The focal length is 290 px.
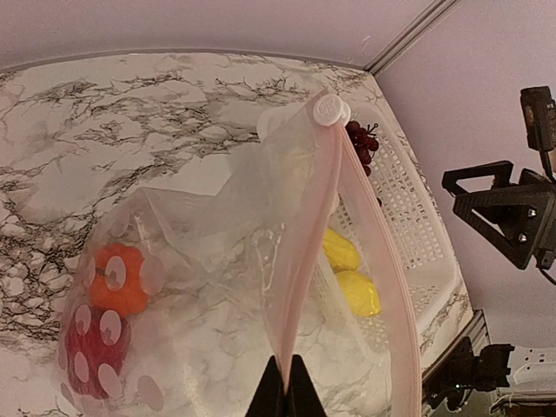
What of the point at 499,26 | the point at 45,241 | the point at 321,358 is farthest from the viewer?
the point at 499,26

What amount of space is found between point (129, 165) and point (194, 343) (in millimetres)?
242

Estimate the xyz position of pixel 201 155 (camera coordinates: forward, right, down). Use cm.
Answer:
(40.5, -11.8, -8.5)

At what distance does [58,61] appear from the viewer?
33.7 centimetres

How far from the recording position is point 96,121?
13.49 inches

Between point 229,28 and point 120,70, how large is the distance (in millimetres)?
218

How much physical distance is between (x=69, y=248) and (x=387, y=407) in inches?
20.72

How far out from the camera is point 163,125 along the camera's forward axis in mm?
391

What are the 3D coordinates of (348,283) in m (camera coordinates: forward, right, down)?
(0.379, 0.087, 0.093)

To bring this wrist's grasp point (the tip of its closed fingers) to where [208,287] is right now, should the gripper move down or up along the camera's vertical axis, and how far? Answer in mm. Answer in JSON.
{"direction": "down", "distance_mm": 37}

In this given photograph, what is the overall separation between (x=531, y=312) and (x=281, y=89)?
2.514 ft

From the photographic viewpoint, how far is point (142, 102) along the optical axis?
0.386 m

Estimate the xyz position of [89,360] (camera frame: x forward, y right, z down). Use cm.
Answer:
(23.8, -20.7, 15.5)

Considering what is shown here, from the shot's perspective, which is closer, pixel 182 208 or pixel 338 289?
pixel 338 289

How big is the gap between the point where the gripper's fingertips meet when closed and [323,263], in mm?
222

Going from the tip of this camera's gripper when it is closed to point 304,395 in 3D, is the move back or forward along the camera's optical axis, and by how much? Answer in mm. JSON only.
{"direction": "back", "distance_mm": 27}

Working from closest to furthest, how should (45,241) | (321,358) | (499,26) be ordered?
(45,241)
(321,358)
(499,26)

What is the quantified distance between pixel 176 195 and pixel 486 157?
0.647 meters

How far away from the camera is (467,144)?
0.589 m

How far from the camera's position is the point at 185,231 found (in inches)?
14.14

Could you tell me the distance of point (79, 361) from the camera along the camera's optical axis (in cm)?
23.6

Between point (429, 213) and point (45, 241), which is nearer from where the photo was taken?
point (45, 241)

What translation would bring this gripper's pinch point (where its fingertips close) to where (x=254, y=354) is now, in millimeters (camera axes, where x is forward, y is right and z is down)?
(251, -38, 126)

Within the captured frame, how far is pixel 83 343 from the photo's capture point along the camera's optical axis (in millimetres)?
240

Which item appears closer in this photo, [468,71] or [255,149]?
[255,149]

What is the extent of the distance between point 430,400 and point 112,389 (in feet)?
1.781

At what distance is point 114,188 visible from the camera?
1.083 feet
